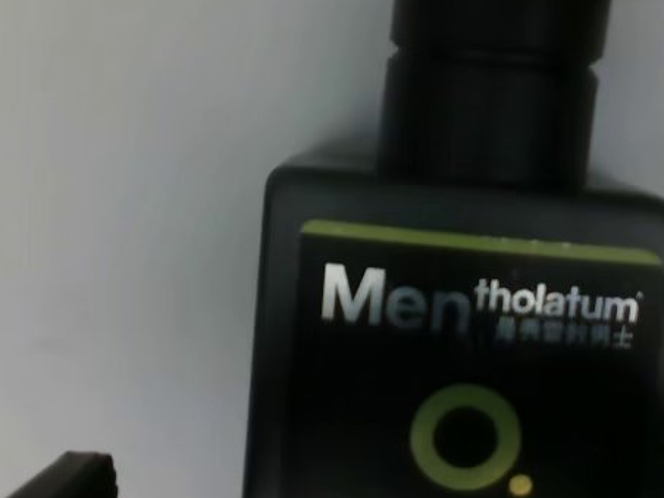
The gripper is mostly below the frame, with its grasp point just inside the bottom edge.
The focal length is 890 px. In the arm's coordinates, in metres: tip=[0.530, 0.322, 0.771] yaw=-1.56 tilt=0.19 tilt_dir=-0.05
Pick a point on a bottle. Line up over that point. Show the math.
Bottle: pixel (470, 388)
Spot straight below the gripper: (405, 464)
Gap right in the picture ~ 0.009 m
Gap up in the picture ~ 0.011 m
Picture right, in the arm's axes = (cos(yaw), sin(yaw)) = (cos(-1.56), sin(-1.56)) = (0.011, -1.000)
Picture up, in the arm's axes = (-sin(yaw), cos(yaw)) = (1.000, 0.011)
Move = gap right * picture right + gap up * picture up = 0.009 * (0.011, -1.000) + 0.011 * (1.000, 0.011) = (0.011, -0.009) m
Target = tip + move = (0.530, 0.322) + (0.011, -0.009) = (0.541, 0.313) m
Distance to move = sqrt(0.011**2 + (-0.009)**2) = 0.014 m
Lined up before moving (within 0.02 m)? 0.014 < 0.02, so yes
